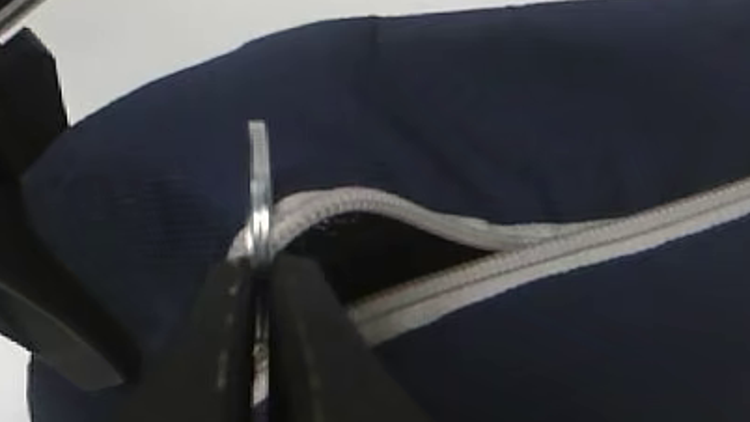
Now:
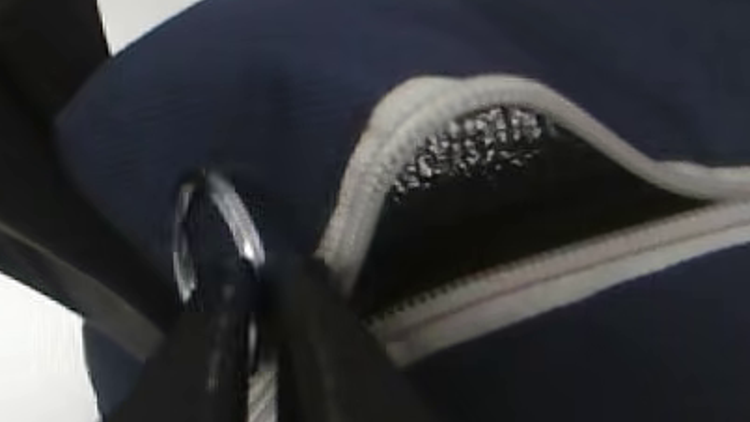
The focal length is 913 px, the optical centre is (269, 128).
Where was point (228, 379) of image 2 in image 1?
on the gripper
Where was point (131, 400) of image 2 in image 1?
on the gripper
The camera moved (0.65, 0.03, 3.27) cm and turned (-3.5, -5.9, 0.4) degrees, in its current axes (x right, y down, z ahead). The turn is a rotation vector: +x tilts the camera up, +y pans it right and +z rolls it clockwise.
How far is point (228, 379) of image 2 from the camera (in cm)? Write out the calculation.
Same point in image 1: it moves with the camera, so can't triangulate
Depth by eye ~ 8.7 cm
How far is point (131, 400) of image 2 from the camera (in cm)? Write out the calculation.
Same point in image 1: it moves with the camera, so can't triangulate
Depth by eye ~ 8.4 cm
